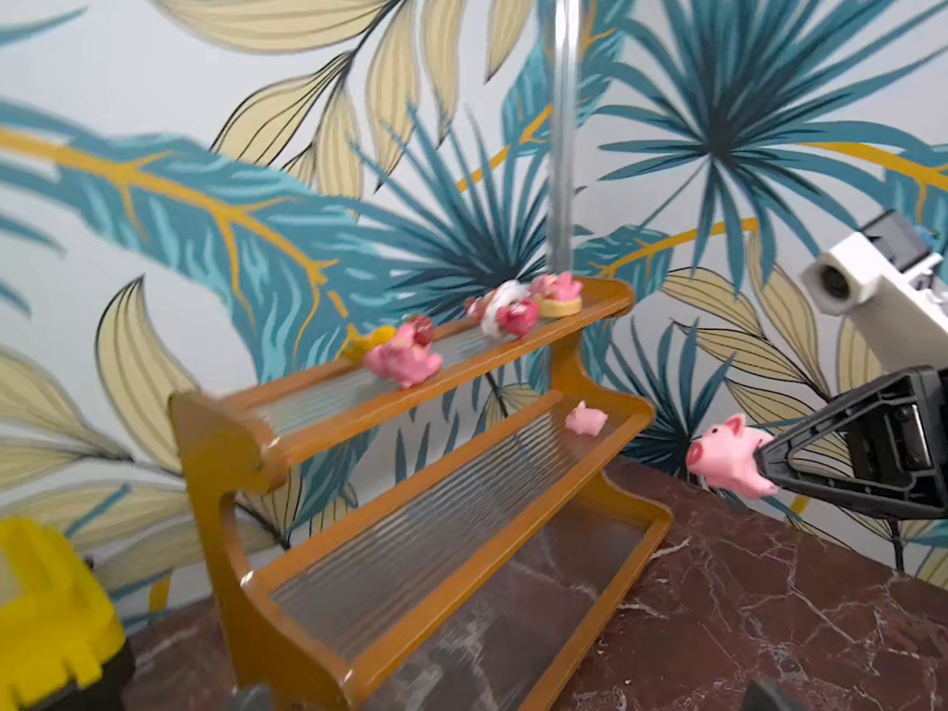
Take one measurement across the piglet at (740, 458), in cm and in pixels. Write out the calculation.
Real size ≈ 3.5 cm
Endpoints: (720, 488), (760, 430)
Size in pixels = sqrt((760 - 720)^2 + (488 - 430)^2) = 70 px
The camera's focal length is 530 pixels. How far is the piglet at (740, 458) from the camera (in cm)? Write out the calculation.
Distance from the camera = focal length * real size / size in pixels = 530 * 3.5 / 70 = 26.5 cm
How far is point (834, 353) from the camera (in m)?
0.682
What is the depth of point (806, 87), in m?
0.628
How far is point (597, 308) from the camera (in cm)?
58.5
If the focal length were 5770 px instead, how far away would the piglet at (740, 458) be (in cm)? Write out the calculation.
Distance from the camera = focal length * real size / size in pixels = 5770 * 3.5 / 70 = 288.5 cm
